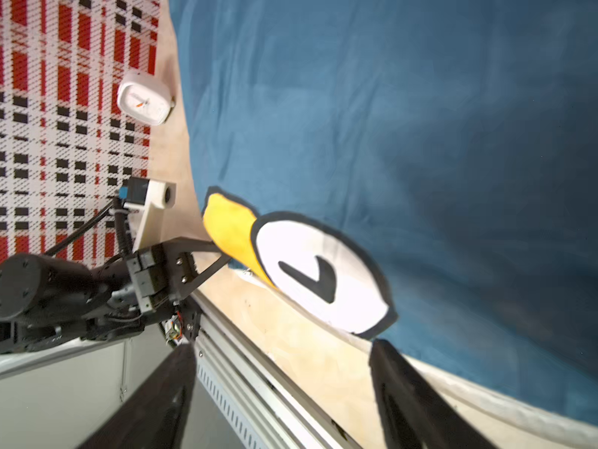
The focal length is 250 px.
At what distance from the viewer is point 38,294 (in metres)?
0.210

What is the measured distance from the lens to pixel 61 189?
0.545 metres

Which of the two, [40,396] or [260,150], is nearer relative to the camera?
[260,150]

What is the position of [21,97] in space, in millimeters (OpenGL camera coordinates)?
(-572, 244, -464)

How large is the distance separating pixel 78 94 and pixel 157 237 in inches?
19.45

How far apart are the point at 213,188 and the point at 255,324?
0.724ft

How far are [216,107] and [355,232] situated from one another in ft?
0.396

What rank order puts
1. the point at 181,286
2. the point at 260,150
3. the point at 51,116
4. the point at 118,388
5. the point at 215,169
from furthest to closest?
the point at 118,388, the point at 51,116, the point at 181,286, the point at 215,169, the point at 260,150

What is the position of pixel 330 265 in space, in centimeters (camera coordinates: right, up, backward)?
(1.8, -2.3, -15.5)

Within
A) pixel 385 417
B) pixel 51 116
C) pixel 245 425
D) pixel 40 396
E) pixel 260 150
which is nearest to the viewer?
pixel 385 417

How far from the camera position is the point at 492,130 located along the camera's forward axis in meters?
0.094

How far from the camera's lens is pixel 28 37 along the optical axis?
1.491ft

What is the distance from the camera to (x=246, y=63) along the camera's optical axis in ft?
0.459

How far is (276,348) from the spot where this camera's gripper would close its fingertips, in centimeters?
24.9

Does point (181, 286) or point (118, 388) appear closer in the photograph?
point (181, 286)

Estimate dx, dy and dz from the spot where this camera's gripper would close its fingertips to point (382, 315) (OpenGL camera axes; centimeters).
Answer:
(5.7, -0.1, -6.1)

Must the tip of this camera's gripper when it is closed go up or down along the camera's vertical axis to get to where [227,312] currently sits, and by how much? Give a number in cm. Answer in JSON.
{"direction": "down", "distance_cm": 7.9}

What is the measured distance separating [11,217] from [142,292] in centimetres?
51.7

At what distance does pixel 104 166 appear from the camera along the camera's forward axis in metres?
0.596

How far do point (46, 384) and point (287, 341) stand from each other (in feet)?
2.406

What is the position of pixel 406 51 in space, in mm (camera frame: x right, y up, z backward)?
(39, 60, -97)

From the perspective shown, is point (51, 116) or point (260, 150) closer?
point (260, 150)

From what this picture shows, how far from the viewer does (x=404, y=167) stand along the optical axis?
110 mm

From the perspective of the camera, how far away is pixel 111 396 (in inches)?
28.00

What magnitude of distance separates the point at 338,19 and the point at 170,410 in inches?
6.01

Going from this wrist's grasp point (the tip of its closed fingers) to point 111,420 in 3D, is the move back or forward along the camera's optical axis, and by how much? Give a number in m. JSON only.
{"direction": "back", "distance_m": 0.032}

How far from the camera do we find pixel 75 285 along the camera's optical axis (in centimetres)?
24.2
